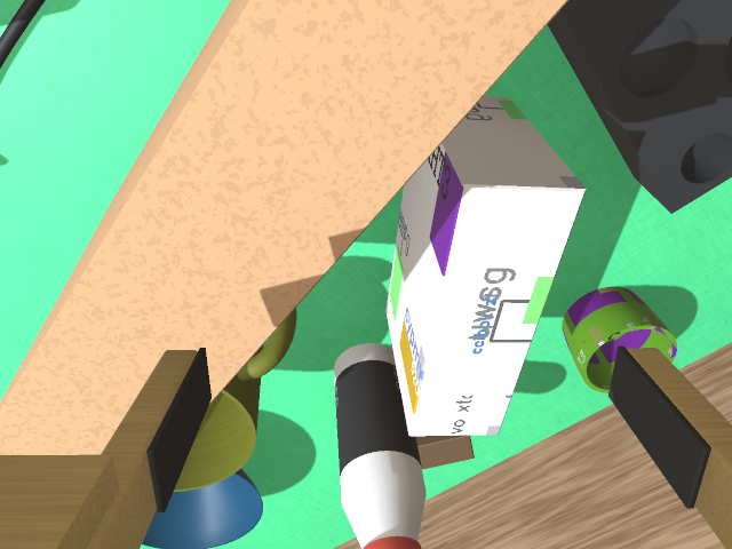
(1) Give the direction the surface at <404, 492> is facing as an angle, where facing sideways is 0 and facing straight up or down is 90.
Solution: 19°
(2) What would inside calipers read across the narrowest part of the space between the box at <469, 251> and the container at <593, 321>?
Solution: 6.8 centimetres
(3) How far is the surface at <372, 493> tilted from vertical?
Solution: 19°
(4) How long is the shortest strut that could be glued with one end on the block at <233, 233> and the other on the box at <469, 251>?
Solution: 4.7 centimetres
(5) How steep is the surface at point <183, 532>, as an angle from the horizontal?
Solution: 56°
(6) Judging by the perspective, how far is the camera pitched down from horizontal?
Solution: 53°
